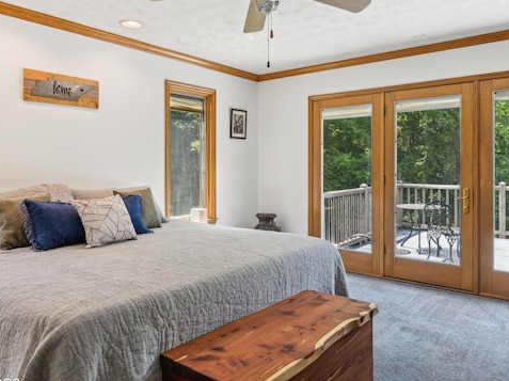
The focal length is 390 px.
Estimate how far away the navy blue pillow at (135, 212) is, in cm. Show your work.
Edge pixels: (130, 194), (145, 233)
Physical span: about 34.2 cm
Span in the image = sqrt((145 - 130)^2 + (233 - 194)^2) = 42 px
Distance = focal length * physical span / span in the image = 390 * 34.2 / 42 = 317.6 cm
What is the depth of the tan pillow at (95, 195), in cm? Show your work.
Edge pixels: (71, 194), (114, 194)
Physical span: about 36.6 cm
Span in the image = 114 - 71 = 43 px
Distance = focal length * physical span / span in the image = 390 * 36.6 / 43 = 332.0 cm
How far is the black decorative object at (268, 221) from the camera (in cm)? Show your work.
Edge pixels: (254, 227), (279, 227)
Physical span: about 32.0 cm
Span in the image = 279 - 254 = 25 px
Distance = focal length * physical span / span in the image = 390 * 32.0 / 25 = 499.2 cm
